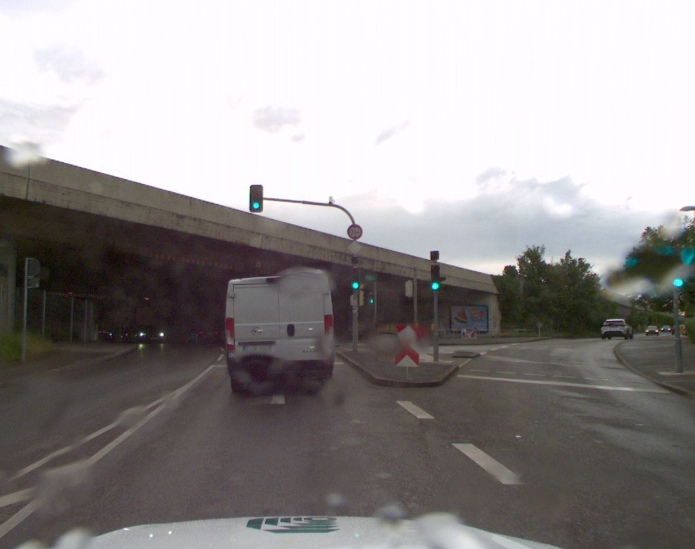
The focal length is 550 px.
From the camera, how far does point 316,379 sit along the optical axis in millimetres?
10624

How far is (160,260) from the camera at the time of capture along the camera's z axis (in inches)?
1108

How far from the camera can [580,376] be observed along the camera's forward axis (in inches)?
565

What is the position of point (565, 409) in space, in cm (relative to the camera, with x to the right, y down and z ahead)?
(341, 215, 915)

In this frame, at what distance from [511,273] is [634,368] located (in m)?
44.9

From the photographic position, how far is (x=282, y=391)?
33.9ft

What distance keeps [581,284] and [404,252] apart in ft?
139

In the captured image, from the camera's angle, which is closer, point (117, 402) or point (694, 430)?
point (694, 430)

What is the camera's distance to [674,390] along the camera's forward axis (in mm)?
12216

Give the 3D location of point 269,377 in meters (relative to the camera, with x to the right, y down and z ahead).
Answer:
(-1.46, 1.83, 9.75)

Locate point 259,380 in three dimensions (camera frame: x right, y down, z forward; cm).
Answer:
(-177, 205, 1048)

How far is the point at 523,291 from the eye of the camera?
64274mm

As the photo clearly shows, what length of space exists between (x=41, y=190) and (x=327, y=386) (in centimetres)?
1573

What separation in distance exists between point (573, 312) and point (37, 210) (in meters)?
68.5

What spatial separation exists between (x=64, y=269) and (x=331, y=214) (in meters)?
20.5

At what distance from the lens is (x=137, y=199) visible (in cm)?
2318

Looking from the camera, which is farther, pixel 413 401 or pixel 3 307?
pixel 3 307

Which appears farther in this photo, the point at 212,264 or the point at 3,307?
the point at 212,264

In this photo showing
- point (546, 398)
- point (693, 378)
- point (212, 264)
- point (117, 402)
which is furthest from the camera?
point (212, 264)

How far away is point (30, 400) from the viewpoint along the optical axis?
30.3ft

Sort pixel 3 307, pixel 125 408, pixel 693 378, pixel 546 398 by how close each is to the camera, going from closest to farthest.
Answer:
pixel 125 408, pixel 546 398, pixel 693 378, pixel 3 307

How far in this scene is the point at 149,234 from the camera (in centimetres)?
2576

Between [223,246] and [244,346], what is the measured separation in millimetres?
20489
